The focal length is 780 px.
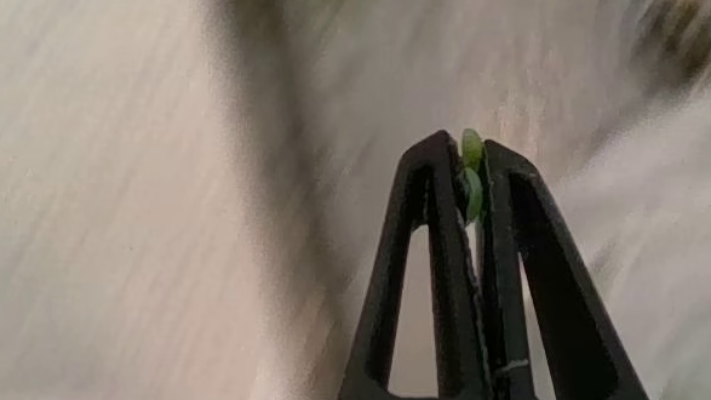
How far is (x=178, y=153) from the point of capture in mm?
257

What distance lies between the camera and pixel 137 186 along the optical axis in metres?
0.255

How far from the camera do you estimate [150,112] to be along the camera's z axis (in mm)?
256

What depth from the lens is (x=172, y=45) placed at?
257 millimetres

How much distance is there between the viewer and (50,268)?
25.3 cm

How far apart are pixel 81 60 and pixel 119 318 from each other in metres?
0.084

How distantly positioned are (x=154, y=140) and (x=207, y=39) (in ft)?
0.122

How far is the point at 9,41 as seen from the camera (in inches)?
10.02

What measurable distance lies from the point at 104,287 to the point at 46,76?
0.070 metres

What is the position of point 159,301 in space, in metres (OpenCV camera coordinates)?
(-0.063, 0.032, 0.253)

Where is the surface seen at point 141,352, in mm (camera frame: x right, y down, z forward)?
(-68, 48, 252)

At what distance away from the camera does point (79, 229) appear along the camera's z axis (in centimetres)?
25.3

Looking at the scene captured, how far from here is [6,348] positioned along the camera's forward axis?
25.2 centimetres

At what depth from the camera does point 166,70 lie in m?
0.257

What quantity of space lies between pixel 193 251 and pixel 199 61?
62mm

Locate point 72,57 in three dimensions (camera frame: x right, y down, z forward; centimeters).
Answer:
(-9.1, -4.6, 25.5)
